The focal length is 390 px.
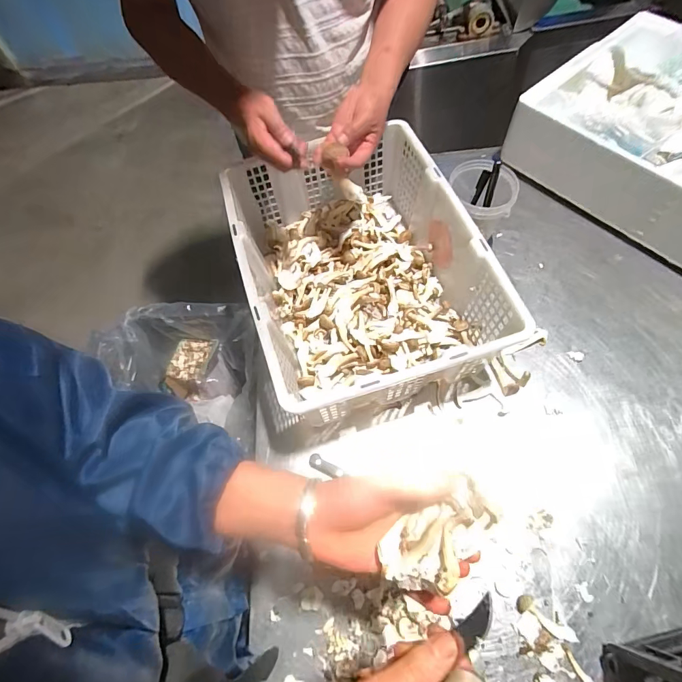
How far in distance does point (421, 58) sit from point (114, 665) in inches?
58.21

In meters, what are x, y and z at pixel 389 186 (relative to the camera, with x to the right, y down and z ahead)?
(0.105, -0.332, 0.846)

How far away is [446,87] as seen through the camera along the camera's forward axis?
1.299 metres

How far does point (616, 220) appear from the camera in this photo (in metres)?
0.778

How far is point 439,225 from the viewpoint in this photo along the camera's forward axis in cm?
73.4

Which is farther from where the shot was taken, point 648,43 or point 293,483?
point 648,43

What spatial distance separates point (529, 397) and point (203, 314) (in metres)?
0.791

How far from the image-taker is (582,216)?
83.8 centimetres

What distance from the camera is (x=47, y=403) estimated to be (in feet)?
0.960

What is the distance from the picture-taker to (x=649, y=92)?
2.641 feet

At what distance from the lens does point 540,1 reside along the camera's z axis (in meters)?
1.147

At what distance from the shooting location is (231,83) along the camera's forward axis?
0.649 m

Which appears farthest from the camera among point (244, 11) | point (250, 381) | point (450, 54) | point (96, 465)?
point (450, 54)

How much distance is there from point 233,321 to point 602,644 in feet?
3.027

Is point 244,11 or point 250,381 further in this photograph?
point 250,381

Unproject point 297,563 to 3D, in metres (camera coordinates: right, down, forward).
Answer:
(-0.061, 0.310, 0.546)

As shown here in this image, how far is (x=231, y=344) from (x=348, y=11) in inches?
30.46

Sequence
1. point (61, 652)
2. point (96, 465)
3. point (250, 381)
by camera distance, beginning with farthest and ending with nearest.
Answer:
point (250, 381), point (96, 465), point (61, 652)

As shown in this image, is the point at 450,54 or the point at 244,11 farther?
the point at 450,54

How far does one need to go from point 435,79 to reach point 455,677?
1479 mm

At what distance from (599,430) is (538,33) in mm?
1292

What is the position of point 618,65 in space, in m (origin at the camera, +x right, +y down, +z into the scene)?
(0.594, -0.591, 0.840)

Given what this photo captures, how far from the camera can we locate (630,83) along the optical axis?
0.826 metres
